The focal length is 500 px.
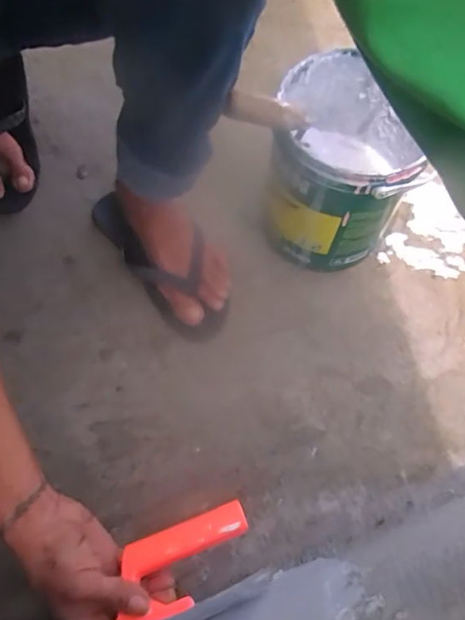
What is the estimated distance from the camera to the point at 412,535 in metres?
0.478

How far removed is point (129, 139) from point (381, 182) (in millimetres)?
245

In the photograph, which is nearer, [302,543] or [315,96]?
[302,543]

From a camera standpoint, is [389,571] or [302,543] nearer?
[389,571]

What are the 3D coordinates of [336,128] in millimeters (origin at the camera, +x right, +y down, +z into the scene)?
(136, -236, 646)

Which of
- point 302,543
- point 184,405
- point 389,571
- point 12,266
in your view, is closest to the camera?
point 389,571

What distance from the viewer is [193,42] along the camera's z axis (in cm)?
31.2

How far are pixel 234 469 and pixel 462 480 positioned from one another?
25.5 cm

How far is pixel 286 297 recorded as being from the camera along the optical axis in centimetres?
63.9

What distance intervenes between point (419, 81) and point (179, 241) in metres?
0.443

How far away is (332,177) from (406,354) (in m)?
0.257

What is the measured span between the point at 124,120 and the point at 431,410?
18.35 inches

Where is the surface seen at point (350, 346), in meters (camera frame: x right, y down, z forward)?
(0.148, 0.045, 0.626)

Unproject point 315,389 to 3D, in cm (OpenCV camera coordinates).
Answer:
(10.0, 9.5, 59.9)

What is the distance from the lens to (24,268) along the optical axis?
0.675 m

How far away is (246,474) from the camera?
0.565 m

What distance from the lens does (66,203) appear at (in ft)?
2.366

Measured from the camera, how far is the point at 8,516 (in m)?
0.399

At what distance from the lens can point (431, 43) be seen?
0.185m

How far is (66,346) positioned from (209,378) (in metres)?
0.186

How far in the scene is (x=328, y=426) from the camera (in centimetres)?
57.9

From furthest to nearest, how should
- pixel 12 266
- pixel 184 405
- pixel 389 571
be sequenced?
1. pixel 12 266
2. pixel 184 405
3. pixel 389 571

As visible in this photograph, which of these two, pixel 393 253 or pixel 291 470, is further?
pixel 393 253
